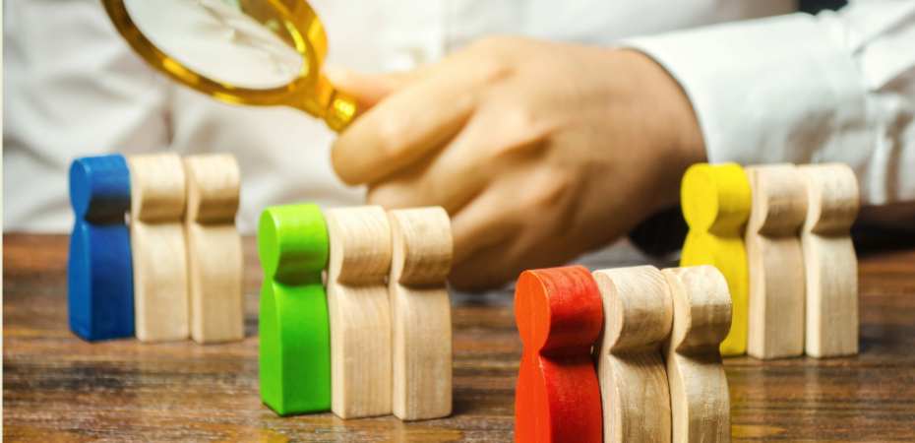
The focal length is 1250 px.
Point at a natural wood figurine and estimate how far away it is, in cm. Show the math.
Location: (360, 312)
Edge pixels: (358, 208), (360, 416)
Size in pixels = √((360 - 358)² + (416 - 208)²) = 208 px
Real size ≈ 5.0 cm
Depth = focal length · real size / size in pixels = 1250 · 5.0 / 208 = 30.0 cm
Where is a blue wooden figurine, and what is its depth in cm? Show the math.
Location: (100, 249)
Edge pixels: (98, 157), (100, 338)
Size in pixels = √((100 - 98)² + (338 - 157)²) = 181 px
Real size ≈ 5.3 cm
Depth = focal length · real size / size in pixels = 1250 · 5.3 / 181 = 36.6 cm
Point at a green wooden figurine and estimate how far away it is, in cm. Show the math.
Location: (293, 310)
Edge pixels: (291, 206), (297, 412)
Size in pixels = √((297 - 291)² + (412 - 206)²) = 206 px
Real size ≈ 5.0 cm
Depth = focal length · real size / size in pixels = 1250 · 5.0 / 206 = 30.3 cm
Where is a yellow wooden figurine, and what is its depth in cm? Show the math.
Location: (719, 236)
Edge pixels: (705, 163), (739, 354)
Size in pixels = √((739 - 705)² + (354 - 163)²) = 194 px
Real size ≈ 5.3 cm
Depth = focal length · real size / size in pixels = 1250 · 5.3 / 194 = 34.1 cm
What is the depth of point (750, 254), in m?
0.345
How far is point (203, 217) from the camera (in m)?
0.360
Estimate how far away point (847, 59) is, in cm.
43.9
